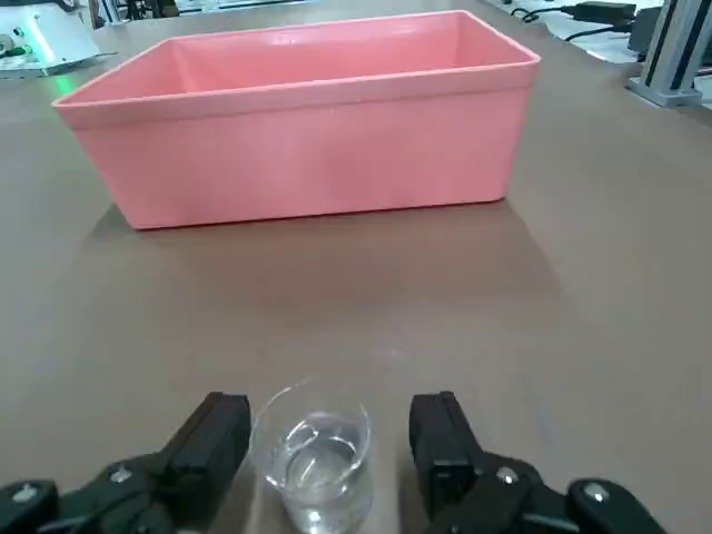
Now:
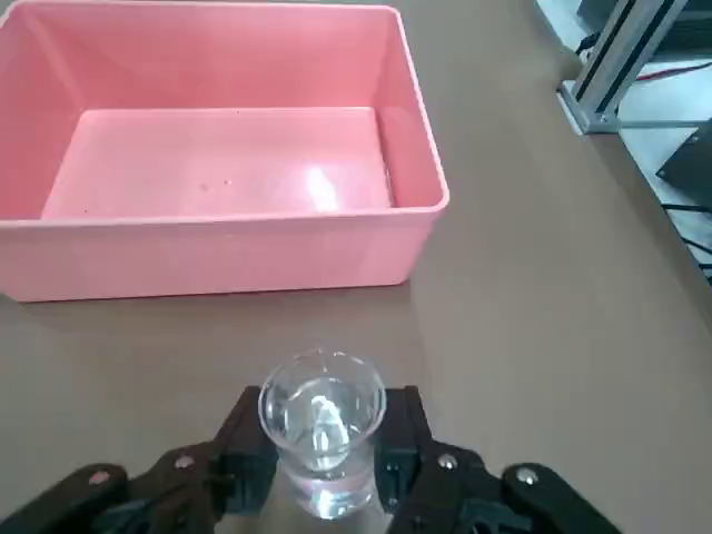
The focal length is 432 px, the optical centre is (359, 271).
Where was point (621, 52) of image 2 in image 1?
[685, 22]
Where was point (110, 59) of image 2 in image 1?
[229, 80]
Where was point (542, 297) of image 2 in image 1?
[658, 205]
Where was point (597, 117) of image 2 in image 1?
[674, 92]
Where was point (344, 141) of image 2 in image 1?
hidden
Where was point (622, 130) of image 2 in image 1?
[705, 103]
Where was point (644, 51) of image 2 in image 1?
[711, 17]
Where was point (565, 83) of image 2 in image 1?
[632, 79]
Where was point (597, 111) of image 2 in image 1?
[672, 88]
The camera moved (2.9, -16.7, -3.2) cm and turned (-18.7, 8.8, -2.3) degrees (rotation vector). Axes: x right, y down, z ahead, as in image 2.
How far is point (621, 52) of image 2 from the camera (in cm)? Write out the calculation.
Same point in image 1: (685, 22)
Lens distortion: small
With the camera's turn undone = (685, 22) rotated by (18.7, -8.8, 2.3) degrees = (675, -154)
Shift in y = -154 - 52 = -206 px
Pixels from centre = -154 - 271 = -425 px
Depth = (focal length * move down - pixels from centre * move ahead) / shift = (432 * (-16.7) - (-425) * (-3.2)) / (-206) = (-7214.4 - 1360) / (-206) = -8574.4 / (-206) = 41.6 cm
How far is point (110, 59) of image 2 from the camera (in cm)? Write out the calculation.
Same point in image 1: (229, 80)
Lens distortion: small
With the camera's turn undone = (229, 80) rotated by (18.7, -8.8, 2.3) degrees = (121, -159)
Shift in y = -159 - 59 = -218 px
Pixels from centre = -159 - 271 = -430 px
Depth = (focal length * move down - pixels from centre * move ahead) / shift = (432 * (-16.7) - (-430) * (-3.2)) / (-218) = (-7214.4 - 1376) / (-218) = -8590.4 / (-218) = 39.4 cm
